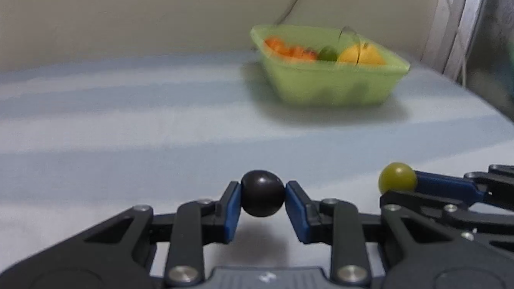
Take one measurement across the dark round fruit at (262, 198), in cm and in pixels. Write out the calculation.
Real size ~ 2.5 cm
Edges: (262, 170), (262, 217)
Size in pixels = 217 - 170 = 47 px
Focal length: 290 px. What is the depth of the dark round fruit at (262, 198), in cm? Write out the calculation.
Distance = focal length * real size / size in pixels = 290 * 2.5 / 47 = 15.4 cm
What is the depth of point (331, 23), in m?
0.48
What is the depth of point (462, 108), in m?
0.35
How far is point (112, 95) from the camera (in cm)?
28.6
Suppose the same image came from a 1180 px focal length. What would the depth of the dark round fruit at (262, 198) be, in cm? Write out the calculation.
Distance = focal length * real size / size in pixels = 1180 * 2.5 / 47 = 62.8 cm
